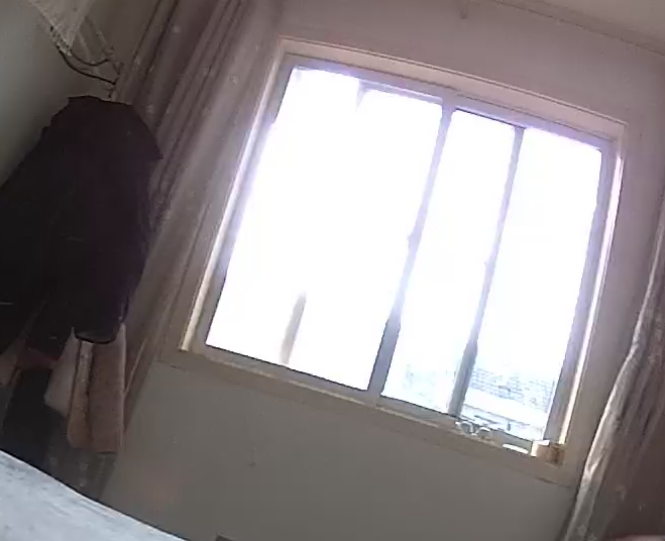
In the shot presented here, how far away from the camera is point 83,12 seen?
7.889ft

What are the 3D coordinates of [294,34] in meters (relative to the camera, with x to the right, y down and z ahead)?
(-0.118, -0.938, 2.901)

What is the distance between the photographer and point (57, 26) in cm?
225.3

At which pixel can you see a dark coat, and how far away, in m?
[65, 244], 2.299 m

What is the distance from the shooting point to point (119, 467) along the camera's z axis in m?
2.439

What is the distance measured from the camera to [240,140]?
2.769m

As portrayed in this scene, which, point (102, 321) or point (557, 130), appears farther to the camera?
point (557, 130)

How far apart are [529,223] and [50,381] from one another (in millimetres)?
1806

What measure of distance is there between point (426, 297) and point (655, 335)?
0.840 metres

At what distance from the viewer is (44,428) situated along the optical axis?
92.00 inches

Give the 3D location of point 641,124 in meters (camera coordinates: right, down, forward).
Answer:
(1.188, -0.605, 2.710)

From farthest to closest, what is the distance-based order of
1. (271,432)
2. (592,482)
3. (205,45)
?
(205,45)
(271,432)
(592,482)

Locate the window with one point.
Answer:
[410,265]

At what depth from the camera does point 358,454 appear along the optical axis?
2443 mm

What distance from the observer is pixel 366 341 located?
2694 mm

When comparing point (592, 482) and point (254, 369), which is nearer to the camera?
point (592, 482)

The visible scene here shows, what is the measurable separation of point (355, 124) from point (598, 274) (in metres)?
1.066

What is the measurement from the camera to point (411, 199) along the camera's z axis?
2.836m

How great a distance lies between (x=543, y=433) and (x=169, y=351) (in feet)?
4.379
